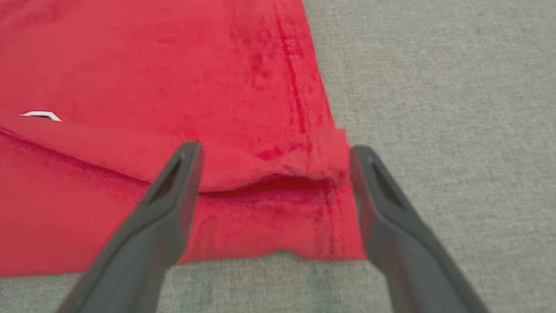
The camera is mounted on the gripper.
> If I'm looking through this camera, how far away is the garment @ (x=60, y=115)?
19.8 centimeters
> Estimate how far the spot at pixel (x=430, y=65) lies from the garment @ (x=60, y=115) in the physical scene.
20.9 centimeters
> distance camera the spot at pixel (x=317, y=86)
19.9 centimeters
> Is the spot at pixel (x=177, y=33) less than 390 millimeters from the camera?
Yes
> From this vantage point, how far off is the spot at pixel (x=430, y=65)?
21.5 centimeters
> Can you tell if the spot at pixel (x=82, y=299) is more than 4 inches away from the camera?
No
